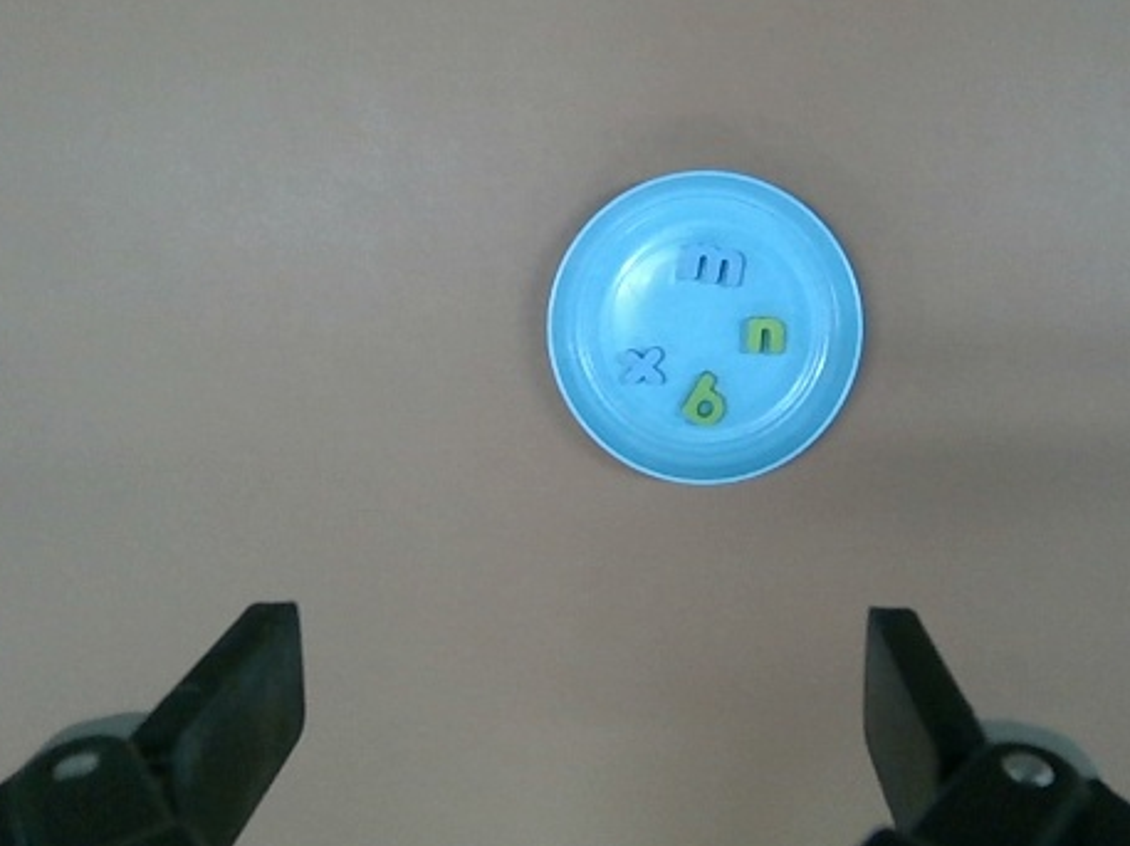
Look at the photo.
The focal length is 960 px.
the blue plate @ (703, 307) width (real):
7.9 in.
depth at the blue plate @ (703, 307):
24.8 in.
